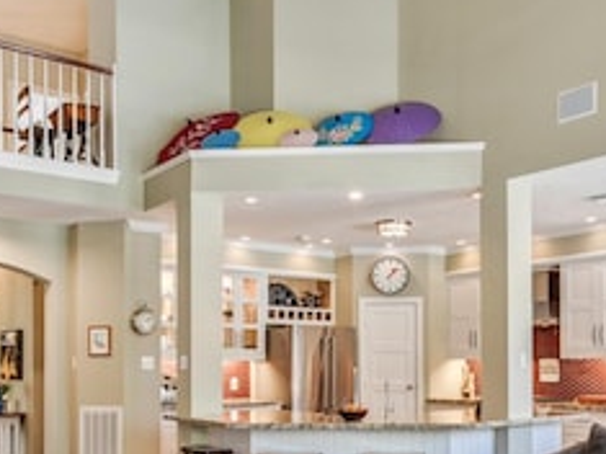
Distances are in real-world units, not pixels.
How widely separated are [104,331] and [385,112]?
137 inches

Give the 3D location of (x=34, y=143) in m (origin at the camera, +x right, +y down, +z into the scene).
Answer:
(-2.41, -0.71, 7.51)

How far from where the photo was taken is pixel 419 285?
9193mm

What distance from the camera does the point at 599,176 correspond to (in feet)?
18.1

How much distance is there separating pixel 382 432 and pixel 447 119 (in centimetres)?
245

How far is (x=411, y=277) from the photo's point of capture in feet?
30.2

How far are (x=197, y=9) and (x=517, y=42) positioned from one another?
10.7ft

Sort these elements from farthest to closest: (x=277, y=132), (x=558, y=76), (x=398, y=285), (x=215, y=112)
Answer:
(x=398, y=285) → (x=215, y=112) → (x=277, y=132) → (x=558, y=76)

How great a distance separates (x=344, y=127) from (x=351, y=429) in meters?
2.30

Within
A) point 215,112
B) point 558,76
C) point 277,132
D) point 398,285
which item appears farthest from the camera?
point 398,285

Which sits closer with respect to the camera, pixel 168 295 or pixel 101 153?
pixel 101 153

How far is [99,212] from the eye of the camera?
7103 mm

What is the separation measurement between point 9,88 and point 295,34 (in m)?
4.51

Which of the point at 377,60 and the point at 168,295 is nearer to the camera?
the point at 377,60

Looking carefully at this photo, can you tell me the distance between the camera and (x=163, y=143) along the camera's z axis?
23.6 feet

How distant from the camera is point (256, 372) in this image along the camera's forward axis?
9.13 m

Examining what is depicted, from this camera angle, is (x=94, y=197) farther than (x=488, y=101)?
Yes

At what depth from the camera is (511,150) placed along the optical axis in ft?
18.2

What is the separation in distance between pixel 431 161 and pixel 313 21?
5.86 feet

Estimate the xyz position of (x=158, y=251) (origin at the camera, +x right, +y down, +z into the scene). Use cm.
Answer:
(-137, 27, 772)

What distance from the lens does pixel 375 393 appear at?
898 cm

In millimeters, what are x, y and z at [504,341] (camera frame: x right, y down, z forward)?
(1466, 833, 5437)

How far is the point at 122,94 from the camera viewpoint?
7120 mm
